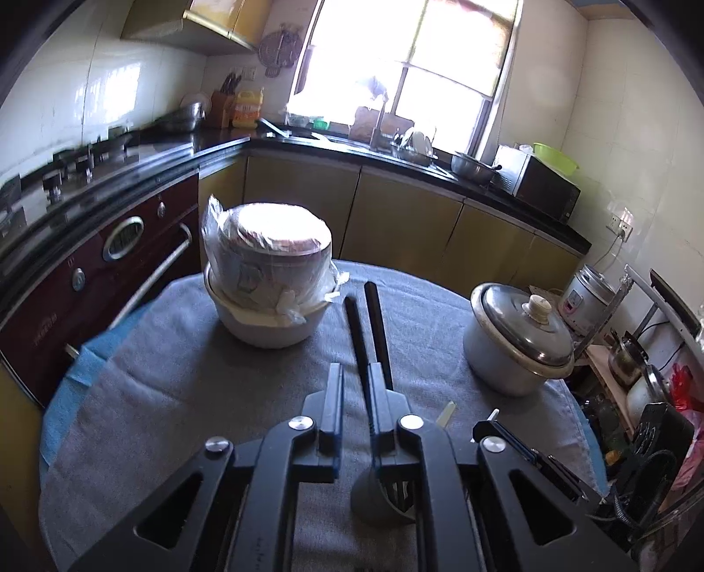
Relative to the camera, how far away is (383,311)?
476mm

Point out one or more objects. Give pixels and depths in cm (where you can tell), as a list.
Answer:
- rice cooker [588, 299]
- plastic-wrapped tin [269, 242]: 26.4 cm

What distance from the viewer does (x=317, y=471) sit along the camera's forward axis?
2.51 inches

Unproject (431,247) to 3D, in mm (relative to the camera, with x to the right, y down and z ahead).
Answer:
(335, -227, 1080)

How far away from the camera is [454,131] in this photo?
131.9 centimetres

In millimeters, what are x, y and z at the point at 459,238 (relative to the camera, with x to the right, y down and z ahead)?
(451, -265, 1050)

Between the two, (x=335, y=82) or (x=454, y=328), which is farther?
(x=335, y=82)

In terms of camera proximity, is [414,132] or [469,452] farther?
[414,132]

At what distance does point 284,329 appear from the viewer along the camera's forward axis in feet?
1.005

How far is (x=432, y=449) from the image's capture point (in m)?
0.062

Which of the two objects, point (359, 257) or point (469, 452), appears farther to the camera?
point (359, 257)

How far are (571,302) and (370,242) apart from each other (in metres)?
0.920

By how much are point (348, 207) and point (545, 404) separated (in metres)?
0.898

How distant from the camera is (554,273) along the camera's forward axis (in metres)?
1.124

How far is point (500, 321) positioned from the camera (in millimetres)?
349

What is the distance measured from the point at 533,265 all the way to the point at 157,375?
144.4cm

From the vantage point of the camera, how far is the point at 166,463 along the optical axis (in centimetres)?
19.3

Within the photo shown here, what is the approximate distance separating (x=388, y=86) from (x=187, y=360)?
1598 millimetres
